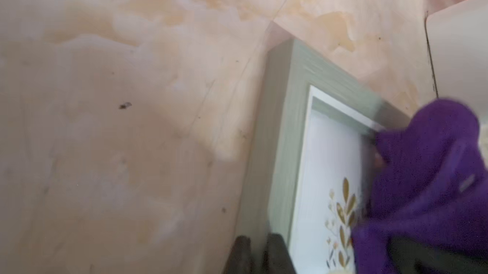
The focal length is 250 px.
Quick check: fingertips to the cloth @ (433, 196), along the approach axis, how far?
0.032 m in the pointing direction.
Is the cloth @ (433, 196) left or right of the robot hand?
The answer is right.
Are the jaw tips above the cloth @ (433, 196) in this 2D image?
No.
